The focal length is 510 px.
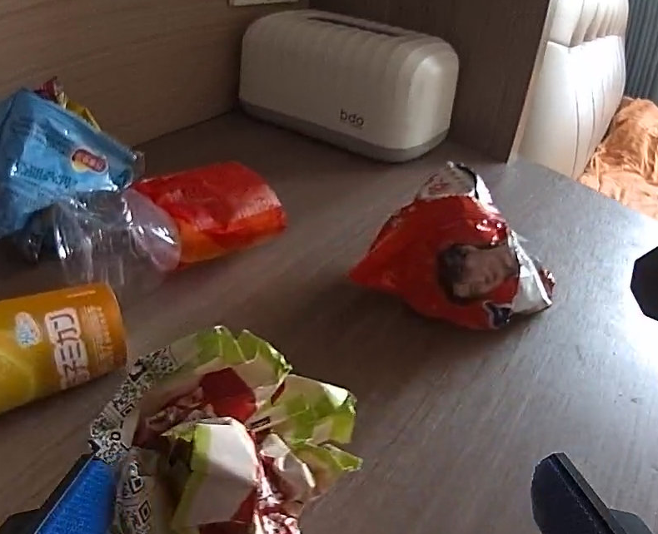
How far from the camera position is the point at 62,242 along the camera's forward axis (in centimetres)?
21.6

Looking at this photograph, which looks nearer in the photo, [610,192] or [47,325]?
[47,325]

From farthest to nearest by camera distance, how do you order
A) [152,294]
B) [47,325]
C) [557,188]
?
1. [557,188]
2. [152,294]
3. [47,325]

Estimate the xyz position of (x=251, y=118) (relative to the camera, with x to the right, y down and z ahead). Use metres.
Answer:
(-0.066, -0.129, 0.427)

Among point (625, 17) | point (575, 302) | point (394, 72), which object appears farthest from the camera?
point (625, 17)

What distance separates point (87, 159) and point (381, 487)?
0.695 feet

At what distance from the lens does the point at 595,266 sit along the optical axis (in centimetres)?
30.6

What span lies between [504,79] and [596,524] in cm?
38.6

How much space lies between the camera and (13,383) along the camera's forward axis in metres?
0.151

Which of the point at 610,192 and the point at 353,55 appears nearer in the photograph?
the point at 353,55

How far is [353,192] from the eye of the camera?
0.338m

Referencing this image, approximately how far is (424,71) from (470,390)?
0.232 metres

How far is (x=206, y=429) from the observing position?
4.16 inches

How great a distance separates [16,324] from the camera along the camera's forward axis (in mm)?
155

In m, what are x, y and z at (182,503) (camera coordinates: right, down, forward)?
(-0.033, 0.053, 0.103)

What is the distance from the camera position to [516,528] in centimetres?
15.7

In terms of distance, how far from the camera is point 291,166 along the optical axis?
35.8 cm

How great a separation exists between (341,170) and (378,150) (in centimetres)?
3.4

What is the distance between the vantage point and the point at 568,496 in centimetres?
8.6

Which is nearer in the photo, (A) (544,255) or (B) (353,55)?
(A) (544,255)

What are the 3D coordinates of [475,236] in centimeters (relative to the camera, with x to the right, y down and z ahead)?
(6.2, -1.4, 21.2)

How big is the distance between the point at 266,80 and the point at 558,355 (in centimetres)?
30.2

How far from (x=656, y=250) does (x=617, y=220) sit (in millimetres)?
313
